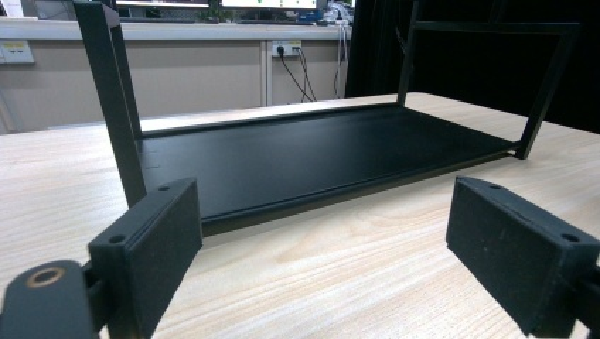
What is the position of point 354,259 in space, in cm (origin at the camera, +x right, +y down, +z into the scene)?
(3.2, 5.1, 17.8)

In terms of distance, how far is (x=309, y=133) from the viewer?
1.095 feet

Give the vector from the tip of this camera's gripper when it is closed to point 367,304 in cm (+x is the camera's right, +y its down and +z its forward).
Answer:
(2.3, 5.8, 3.6)

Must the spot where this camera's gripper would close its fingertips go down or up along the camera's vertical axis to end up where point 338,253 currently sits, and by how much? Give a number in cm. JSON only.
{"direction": "down", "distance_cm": 4.2}

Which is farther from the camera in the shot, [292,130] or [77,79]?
[77,79]

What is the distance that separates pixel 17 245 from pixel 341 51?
1632mm

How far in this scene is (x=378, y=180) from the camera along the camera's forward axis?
240 mm

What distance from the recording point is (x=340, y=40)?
158.6 centimetres

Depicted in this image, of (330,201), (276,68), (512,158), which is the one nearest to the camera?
(330,201)

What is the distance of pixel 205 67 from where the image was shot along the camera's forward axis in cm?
135.0

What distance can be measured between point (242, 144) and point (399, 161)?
14.9 cm

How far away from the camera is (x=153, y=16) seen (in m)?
1.532

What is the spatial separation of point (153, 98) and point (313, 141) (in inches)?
48.28

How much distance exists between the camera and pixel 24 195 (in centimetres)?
23.9

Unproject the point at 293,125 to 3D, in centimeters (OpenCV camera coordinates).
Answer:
(-0.7, -5.3, 35.6)

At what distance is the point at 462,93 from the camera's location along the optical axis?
1117 millimetres

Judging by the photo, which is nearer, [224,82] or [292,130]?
[292,130]

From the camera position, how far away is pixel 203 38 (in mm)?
1268

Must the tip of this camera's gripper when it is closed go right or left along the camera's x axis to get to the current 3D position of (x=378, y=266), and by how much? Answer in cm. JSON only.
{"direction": "right", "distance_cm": 3.5}

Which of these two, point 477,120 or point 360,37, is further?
point 360,37

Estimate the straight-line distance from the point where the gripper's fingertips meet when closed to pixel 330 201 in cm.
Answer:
11.0

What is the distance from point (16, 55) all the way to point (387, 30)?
1377mm

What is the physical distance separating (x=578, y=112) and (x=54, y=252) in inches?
44.95

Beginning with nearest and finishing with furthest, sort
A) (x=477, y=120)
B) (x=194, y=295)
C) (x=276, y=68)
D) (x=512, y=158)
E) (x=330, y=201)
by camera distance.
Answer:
(x=194, y=295)
(x=330, y=201)
(x=512, y=158)
(x=477, y=120)
(x=276, y=68)

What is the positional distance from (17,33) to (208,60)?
2.092ft

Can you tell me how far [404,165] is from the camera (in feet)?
0.899

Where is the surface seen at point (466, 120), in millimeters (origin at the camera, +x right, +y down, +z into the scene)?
(236, -71, 433)
